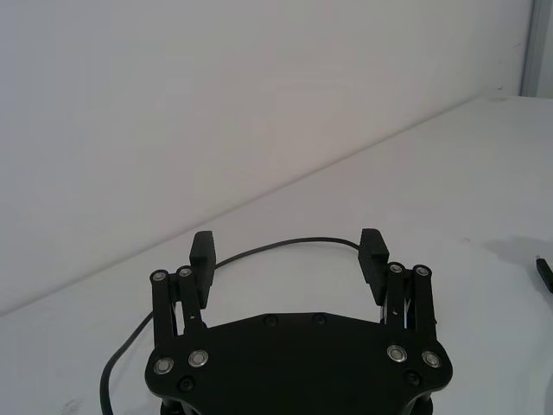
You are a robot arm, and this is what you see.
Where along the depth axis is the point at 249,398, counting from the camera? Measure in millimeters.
It's 90 millimeters away.
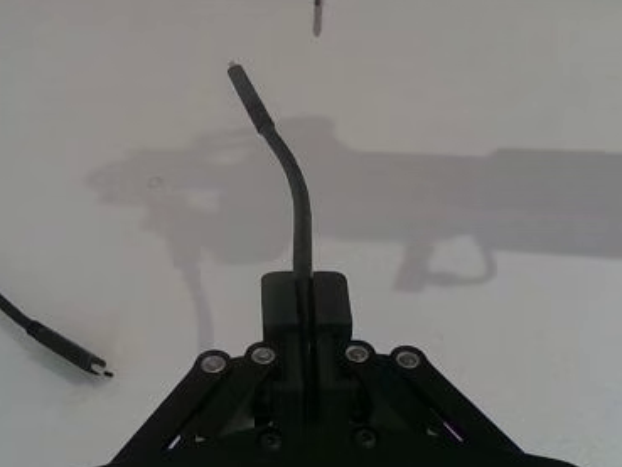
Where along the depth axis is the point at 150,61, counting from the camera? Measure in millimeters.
It's 454 millimeters away.
